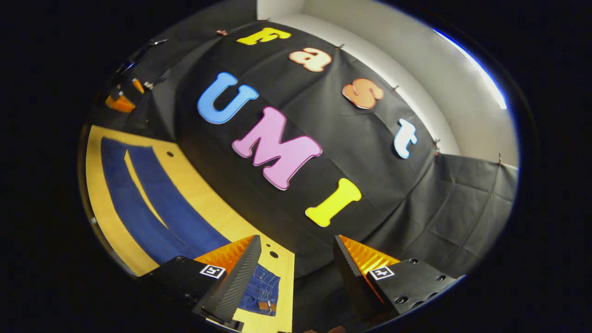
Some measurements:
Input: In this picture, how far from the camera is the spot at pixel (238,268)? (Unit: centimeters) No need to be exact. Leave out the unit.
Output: 7
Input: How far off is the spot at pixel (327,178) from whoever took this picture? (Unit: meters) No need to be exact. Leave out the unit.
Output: 0.67
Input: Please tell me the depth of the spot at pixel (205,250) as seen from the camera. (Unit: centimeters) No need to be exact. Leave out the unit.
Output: 35
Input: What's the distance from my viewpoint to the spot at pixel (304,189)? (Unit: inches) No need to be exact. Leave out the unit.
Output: 27
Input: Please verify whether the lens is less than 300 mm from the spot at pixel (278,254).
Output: nope
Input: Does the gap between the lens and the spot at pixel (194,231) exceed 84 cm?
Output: nope
